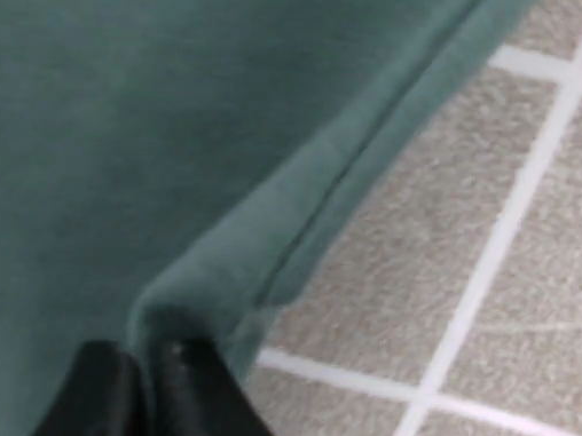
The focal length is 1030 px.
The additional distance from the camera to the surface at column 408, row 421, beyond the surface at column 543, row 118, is 20 millimeters.
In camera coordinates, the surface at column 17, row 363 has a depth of 141 millimeters.
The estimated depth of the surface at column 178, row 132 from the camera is 126 millimeters.
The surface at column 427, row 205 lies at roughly 132 millimeters from the camera.
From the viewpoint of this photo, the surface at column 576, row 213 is 134 millimeters away.
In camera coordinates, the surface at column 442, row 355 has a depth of 143 millimeters.
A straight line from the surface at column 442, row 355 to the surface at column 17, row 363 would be 57 millimeters long.
